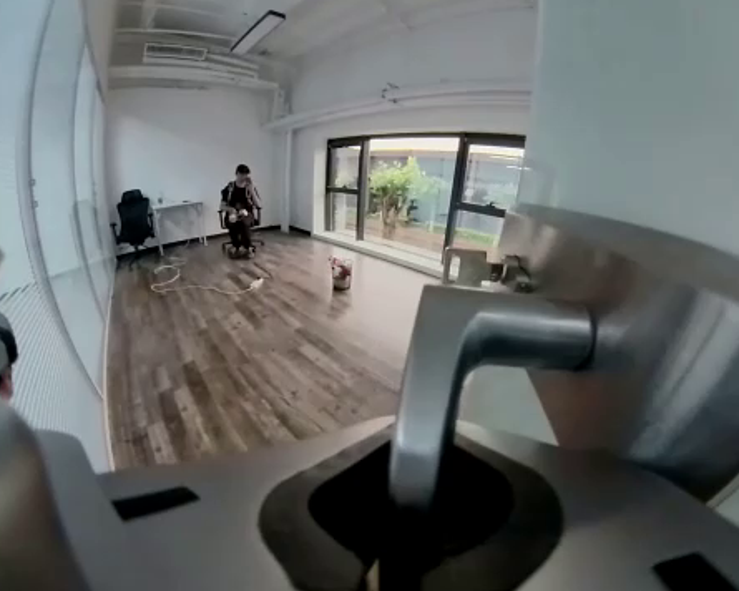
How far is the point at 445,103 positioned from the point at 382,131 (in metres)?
1.248

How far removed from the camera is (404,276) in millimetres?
3126

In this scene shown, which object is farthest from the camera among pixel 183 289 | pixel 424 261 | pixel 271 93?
pixel 271 93

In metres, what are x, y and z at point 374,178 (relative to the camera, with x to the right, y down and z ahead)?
(0.042, -1.894, 3.843)

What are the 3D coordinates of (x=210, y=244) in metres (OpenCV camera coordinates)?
(-2.899, -0.895, 4.225)

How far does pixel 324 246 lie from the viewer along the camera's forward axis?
426.3 cm

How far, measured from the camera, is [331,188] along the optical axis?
452.9 cm

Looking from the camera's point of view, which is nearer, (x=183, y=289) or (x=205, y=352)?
(x=205, y=352)

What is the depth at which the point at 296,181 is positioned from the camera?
4.745 m

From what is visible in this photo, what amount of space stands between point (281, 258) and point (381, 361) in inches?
102.13

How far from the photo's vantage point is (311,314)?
2.176 metres

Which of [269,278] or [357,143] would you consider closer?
[269,278]

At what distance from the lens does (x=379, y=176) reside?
3.764 metres

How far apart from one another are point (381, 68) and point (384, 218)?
2.182 m

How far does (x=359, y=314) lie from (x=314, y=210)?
318.8cm

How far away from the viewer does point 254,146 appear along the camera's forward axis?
436.2 centimetres

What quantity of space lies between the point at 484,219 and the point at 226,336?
2947mm

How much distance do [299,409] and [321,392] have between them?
15.6 cm

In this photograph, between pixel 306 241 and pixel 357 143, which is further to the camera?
pixel 306 241

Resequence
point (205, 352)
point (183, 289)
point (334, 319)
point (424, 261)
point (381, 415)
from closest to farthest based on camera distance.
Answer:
point (381, 415) → point (205, 352) → point (334, 319) → point (183, 289) → point (424, 261)

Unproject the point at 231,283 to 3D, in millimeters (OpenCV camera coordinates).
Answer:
(-1565, -138, 2731)

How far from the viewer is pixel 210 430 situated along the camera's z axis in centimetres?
108.1

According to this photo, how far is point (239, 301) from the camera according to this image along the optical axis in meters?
2.339
